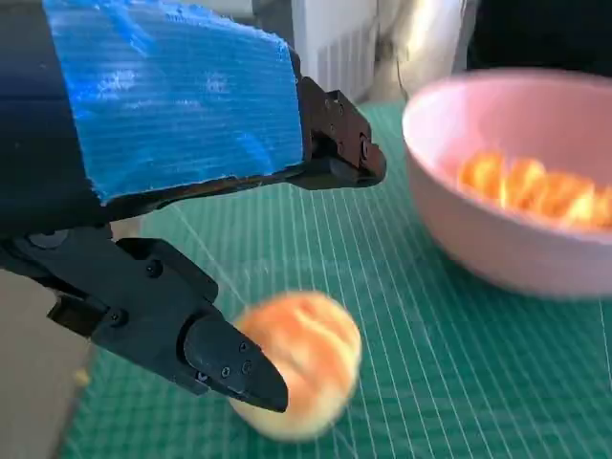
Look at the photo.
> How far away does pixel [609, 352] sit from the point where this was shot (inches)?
8.7
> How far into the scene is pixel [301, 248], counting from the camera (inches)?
11.6
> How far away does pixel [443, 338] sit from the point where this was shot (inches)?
9.2
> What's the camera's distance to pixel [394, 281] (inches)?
10.6
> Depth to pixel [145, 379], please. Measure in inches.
8.7
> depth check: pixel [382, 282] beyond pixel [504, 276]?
yes
